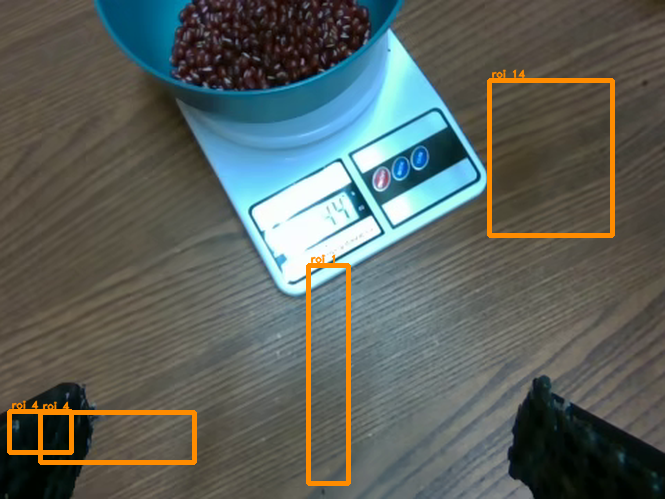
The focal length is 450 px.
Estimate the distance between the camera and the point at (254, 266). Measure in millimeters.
Approximately 291 millimeters.
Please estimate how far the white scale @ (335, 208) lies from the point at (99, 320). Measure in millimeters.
Approximately 168 millimeters.
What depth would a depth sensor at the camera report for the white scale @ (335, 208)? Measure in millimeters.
Approximately 282 millimeters.
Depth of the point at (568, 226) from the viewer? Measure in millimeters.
Approximately 301 millimeters.
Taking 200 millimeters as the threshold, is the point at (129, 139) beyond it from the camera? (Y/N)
Y.
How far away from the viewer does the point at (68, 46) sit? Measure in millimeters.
Approximately 332 millimeters.
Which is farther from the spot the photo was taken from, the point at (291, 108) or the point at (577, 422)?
The point at (291, 108).
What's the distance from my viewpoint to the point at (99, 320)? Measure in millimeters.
Approximately 281 millimeters.
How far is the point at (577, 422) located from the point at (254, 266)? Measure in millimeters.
Approximately 233 millimeters.
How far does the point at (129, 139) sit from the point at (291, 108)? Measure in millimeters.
Approximately 144 millimeters.
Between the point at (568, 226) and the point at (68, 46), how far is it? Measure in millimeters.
Approximately 384 millimeters.
